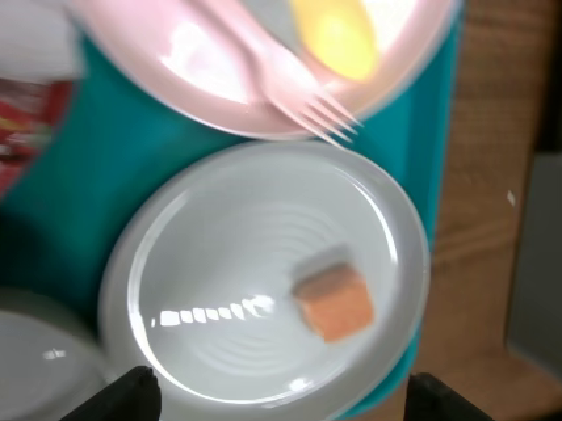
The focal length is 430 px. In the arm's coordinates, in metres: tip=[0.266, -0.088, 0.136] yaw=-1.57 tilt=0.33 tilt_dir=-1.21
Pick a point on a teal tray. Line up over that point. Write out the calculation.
Teal tray: at (126, 143)
Where the gripper would land: (199, 215)
Offset right in the picture ≈ -0.032 m
Offset up in the picture ≈ 0.038 m
Picture right, in the arm's axes = (cos(yaw), sin(yaw)) = (cos(-1.57), sin(-1.57)) = (0.001, -1.000)
Picture up, in the arm's axes = (-sin(yaw), cos(yaw)) = (1.000, 0.001)
Move = offset right · picture right + offset up · picture up = -0.032 · (0.001, -1.000) + 0.038 · (1.000, 0.001) = (0.038, 0.032) m
Goal = tip + move = (0.266, -0.088) + (0.038, 0.032) = (0.304, -0.056) m
Length of the move = √(0.038² + 0.032²) = 0.050 m
Lined up to begin with (within 0.02 m)? 0.050 ≥ 0.02, so no
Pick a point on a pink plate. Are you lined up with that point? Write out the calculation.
Pink plate: at (164, 43)
Where the gripper would land: (199, 215)
Offset right in the picture ≈ -0.012 m
Offset up in the picture ≈ 0.080 m
Picture right, in the arm's axes = (cos(yaw), sin(yaw)) = (cos(-1.57), sin(-1.57)) = (0.001, -1.000)
Picture up, in the arm's axes = (-sin(yaw), cos(yaw)) = (1.000, 0.001)
Move = offset right · picture right + offset up · picture up = -0.012 · (0.001, -1.000) + 0.080 · (1.000, 0.001) = (0.080, 0.012) m
Goal = tip + move = (0.266, -0.088) + (0.080, 0.012) = (0.346, -0.076) m
Length of the move = √(0.080² + 0.012²) = 0.081 m
Lined up (within 0.02 m)? 0.081 ≥ 0.02, so no
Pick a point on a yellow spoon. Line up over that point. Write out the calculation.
Yellow spoon: at (332, 20)
Where the gripper would land: (199, 215)
Offset right in the picture ≈ 0.066 m
Offset up in the picture ≈ 0.094 m
Picture right, in the arm's axes = (cos(yaw), sin(yaw)) = (cos(-1.57), sin(-1.57)) = (0.001, -1.000)
Picture up, in the arm's axes = (-sin(yaw), cos(yaw)) = (1.000, 0.001)
Move = offset right · picture right + offset up · picture up = 0.066 · (0.001, -1.000) + 0.094 · (1.000, 0.001) = (0.094, -0.066) m
Goal = tip + move = (0.266, -0.088) + (0.094, -0.066) = (0.360, -0.154) m
Length of the move = √(0.094² + (-0.066)²) = 0.115 m
Lined up to begin with (within 0.02 m)? 0.115 ≥ 0.02, so no
